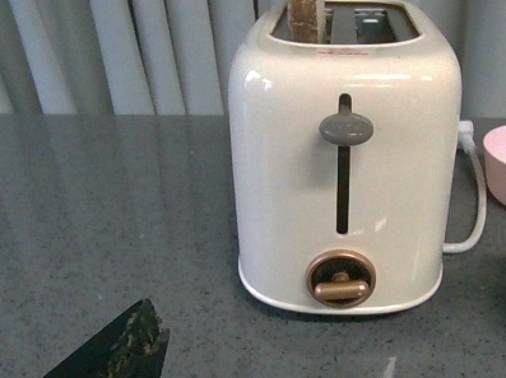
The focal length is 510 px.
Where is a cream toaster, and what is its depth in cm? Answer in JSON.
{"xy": [344, 122], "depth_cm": 22.0}
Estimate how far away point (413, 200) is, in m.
0.260
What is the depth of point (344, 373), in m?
0.275
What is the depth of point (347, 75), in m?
0.231
